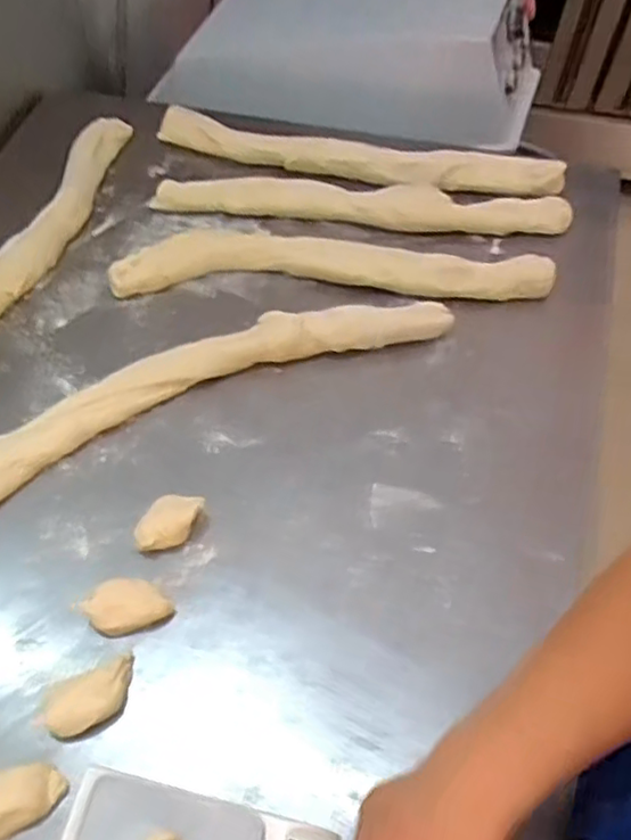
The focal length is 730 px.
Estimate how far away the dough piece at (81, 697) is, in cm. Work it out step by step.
Endpoints: (39, 720), (132, 678)
Physical size ≈ 7.8 cm
Size in the image = √((132 − 39)² + (720 − 678)²) = 102 px
Distance from the camera = focal length × physical size ÷ size in the image = 730 × 7.8 ÷ 102 = 55.8 cm
